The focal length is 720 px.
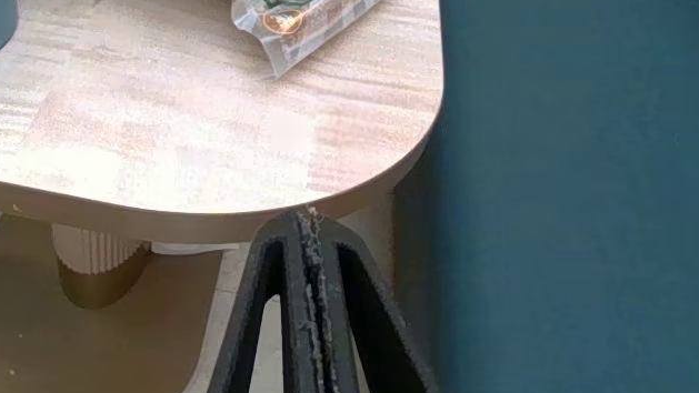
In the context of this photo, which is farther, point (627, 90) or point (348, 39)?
point (627, 90)

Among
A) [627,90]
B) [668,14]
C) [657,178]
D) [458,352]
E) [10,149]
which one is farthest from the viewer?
[668,14]

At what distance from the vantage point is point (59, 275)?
1045mm

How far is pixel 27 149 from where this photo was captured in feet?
0.993

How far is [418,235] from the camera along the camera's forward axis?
86.8cm

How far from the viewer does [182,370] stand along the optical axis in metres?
0.995

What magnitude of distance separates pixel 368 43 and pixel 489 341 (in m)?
0.368

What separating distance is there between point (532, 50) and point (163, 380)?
69.5 cm

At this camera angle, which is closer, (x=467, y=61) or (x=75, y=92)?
(x=75, y=92)

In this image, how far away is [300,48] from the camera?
38.0cm

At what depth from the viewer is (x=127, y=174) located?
0.305 m

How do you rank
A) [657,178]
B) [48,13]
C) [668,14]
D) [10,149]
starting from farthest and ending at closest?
[668,14]
[657,178]
[48,13]
[10,149]

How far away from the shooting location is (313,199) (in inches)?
12.62

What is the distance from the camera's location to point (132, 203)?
29.4 centimetres

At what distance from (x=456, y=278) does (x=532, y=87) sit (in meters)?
0.349

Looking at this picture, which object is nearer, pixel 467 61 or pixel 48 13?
pixel 48 13

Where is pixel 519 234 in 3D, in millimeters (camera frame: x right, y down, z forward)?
(178, 43, 788)

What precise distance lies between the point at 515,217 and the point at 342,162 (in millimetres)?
496

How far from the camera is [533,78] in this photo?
3.282 ft

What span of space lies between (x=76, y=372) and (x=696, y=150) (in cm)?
87.1

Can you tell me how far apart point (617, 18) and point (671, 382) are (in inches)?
25.50

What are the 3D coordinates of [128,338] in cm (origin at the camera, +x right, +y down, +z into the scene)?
(-33.0, 21.2, 101.2)

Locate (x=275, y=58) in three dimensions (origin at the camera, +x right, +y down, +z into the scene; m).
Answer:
(-0.039, -0.070, 0.372)
